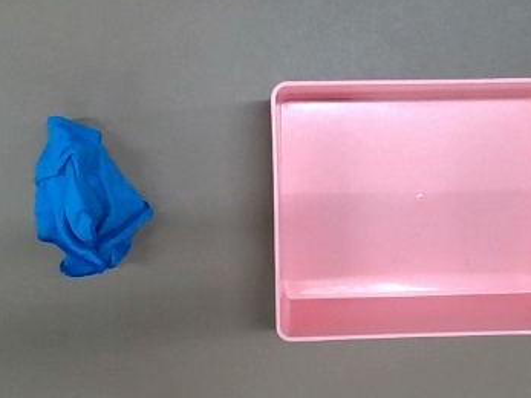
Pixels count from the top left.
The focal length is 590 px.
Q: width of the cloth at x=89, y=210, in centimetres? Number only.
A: 9.6
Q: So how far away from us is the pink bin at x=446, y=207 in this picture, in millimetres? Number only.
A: 632
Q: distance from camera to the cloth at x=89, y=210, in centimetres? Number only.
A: 57.4
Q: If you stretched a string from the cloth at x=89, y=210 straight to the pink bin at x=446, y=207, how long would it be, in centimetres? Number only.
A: 36.7
